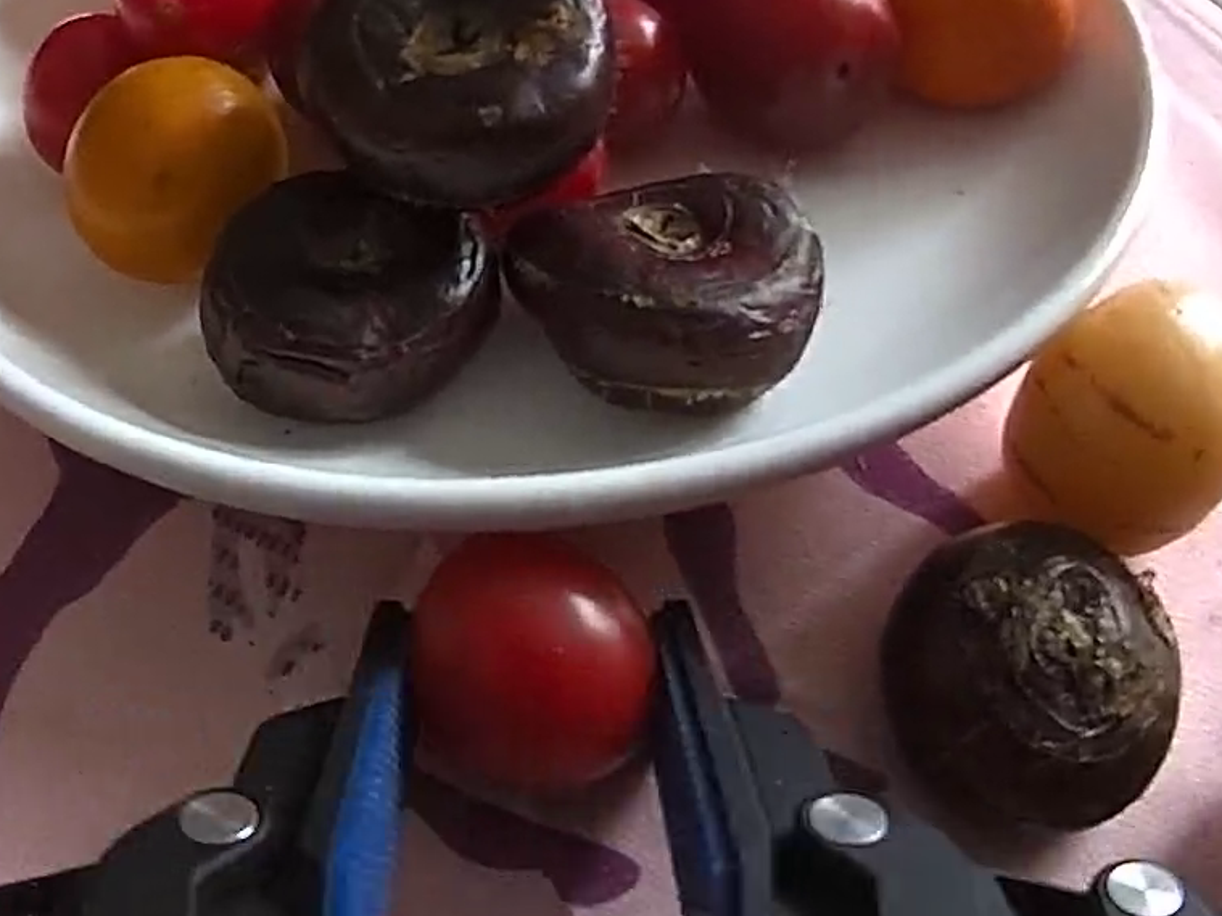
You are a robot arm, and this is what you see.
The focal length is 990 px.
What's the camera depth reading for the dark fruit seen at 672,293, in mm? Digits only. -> 125
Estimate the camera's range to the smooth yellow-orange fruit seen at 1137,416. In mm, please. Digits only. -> 109
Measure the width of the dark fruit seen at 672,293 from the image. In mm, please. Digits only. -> 40
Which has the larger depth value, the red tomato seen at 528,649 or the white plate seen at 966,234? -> white plate
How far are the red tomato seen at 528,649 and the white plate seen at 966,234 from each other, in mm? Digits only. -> 109
